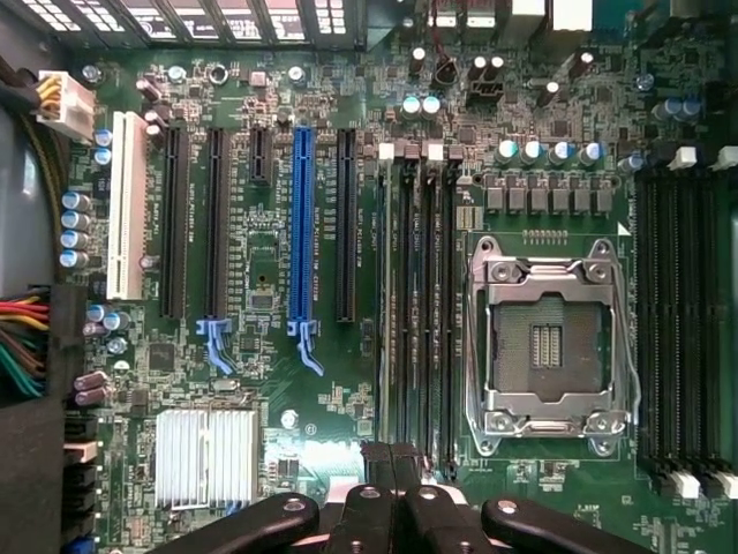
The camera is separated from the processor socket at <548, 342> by 21.5 cm.
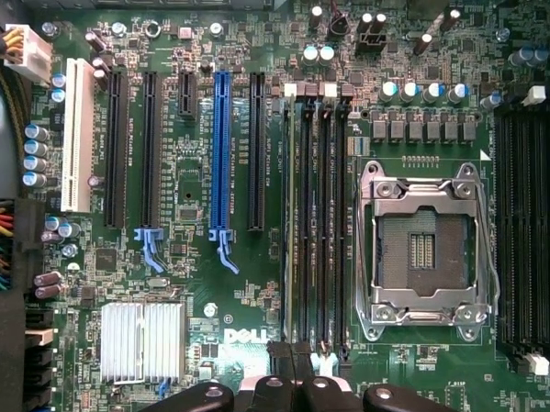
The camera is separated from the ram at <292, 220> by 20.9 cm.
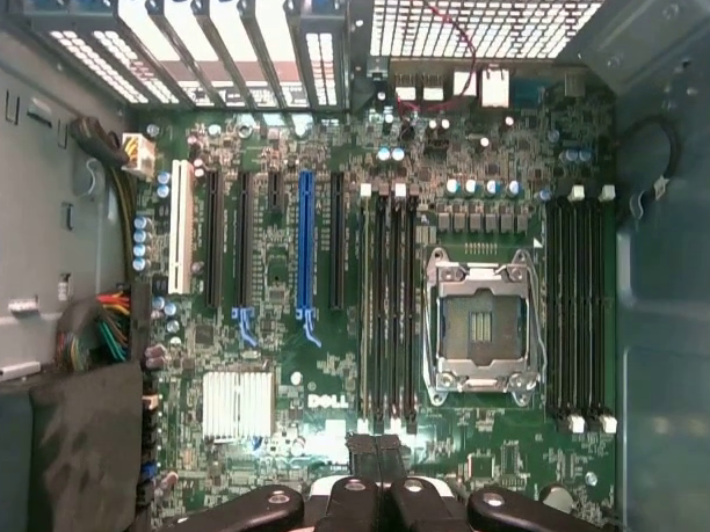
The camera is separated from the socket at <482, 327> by 30.0 cm.
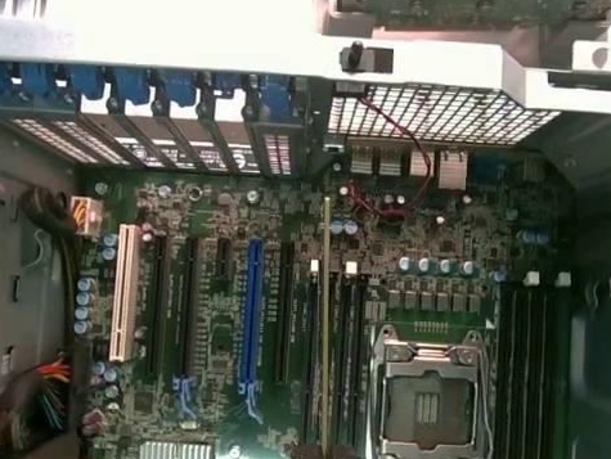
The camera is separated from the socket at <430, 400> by 31.8 cm.
